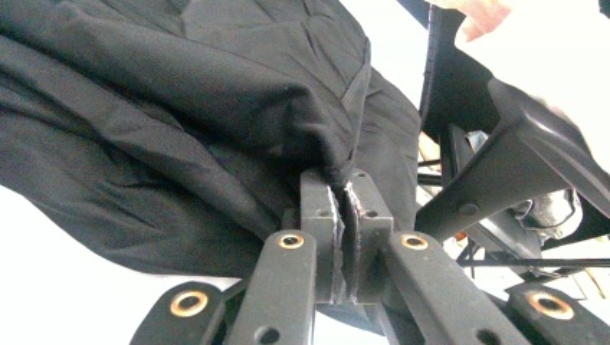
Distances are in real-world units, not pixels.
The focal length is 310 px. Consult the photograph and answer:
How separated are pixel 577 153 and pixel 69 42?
0.374m

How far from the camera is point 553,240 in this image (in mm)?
918

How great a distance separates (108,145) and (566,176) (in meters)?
0.398

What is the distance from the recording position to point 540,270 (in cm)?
78.4

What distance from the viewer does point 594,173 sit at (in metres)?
0.306

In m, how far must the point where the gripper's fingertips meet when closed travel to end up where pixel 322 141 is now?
0.021

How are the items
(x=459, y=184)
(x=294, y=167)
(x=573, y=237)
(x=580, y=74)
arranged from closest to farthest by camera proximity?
(x=294, y=167) → (x=580, y=74) → (x=459, y=184) → (x=573, y=237)

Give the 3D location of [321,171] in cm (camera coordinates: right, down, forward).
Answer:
(0.6, 0.0, 12.3)

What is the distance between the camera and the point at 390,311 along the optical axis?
0.075 meters

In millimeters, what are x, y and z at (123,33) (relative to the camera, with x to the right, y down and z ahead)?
(-61, -46, 103)

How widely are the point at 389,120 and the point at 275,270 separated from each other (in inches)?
7.26

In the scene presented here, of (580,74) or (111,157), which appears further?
(580,74)

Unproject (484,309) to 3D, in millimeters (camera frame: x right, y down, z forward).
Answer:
(30, 23, 52)

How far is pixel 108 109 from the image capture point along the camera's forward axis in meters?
0.103

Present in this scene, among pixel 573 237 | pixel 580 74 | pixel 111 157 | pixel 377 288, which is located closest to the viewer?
pixel 377 288

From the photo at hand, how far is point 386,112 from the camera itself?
0.744 ft

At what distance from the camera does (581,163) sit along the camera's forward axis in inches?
11.59

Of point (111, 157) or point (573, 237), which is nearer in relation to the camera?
point (111, 157)

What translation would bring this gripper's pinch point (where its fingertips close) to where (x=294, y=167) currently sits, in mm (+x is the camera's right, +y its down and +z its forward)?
(-14, -10, 22)

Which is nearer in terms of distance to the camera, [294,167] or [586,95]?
[294,167]

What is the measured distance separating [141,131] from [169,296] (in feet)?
0.221

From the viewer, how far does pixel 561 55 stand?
26.0 cm

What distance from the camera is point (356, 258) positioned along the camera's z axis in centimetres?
8.2

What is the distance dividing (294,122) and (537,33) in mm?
257

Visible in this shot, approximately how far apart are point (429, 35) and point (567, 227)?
76.5cm

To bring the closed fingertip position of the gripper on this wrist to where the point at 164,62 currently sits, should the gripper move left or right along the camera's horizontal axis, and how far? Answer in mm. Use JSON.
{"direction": "left", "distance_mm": 58}

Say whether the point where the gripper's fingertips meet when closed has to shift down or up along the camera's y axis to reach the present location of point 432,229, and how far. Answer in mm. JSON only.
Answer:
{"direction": "down", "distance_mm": 76}
